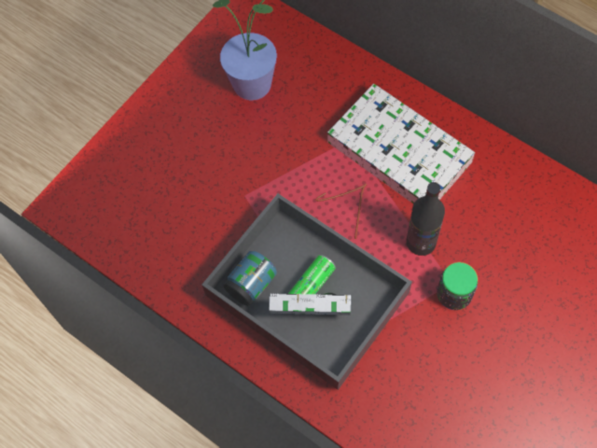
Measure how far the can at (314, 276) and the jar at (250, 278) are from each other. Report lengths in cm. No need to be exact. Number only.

16

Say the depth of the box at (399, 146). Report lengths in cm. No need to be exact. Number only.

237

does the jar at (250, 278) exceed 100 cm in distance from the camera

yes

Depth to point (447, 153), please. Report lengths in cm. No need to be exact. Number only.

236

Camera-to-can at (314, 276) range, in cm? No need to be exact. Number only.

223

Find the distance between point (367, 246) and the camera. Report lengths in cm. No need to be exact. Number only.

232

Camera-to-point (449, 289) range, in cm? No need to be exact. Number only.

215

